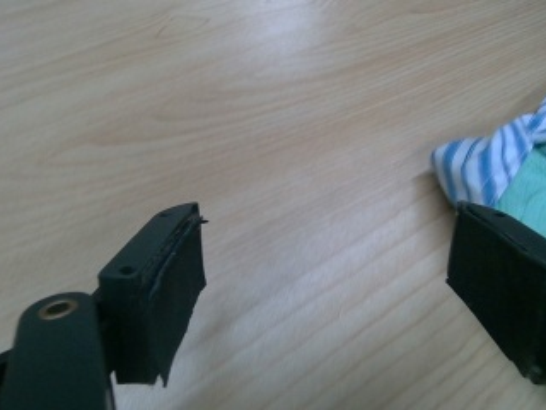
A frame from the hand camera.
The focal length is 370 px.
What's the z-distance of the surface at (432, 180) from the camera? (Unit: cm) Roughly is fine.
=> ~17 centimetres.
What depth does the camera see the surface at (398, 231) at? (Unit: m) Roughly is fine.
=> ~0.16 metres.
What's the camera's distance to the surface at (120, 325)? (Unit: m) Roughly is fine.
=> ~0.07 metres.
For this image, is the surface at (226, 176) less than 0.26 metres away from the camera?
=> Yes.
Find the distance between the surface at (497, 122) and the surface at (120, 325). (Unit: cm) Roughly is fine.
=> ~20 centimetres.
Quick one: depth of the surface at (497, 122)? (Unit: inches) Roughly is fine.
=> ~7 inches.
